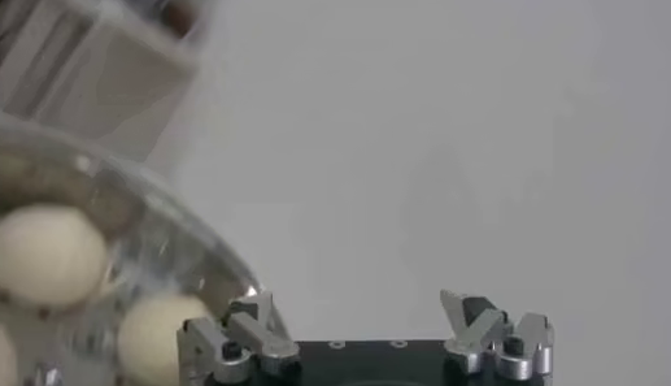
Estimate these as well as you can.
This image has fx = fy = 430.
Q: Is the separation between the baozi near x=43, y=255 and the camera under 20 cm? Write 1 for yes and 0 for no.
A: 0
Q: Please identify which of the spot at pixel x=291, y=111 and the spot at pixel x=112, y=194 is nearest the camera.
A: the spot at pixel x=112, y=194
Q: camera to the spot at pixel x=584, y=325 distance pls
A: 41.6 cm
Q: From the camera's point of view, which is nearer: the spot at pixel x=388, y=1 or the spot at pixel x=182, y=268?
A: the spot at pixel x=182, y=268
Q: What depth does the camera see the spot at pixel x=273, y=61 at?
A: 83.0 cm
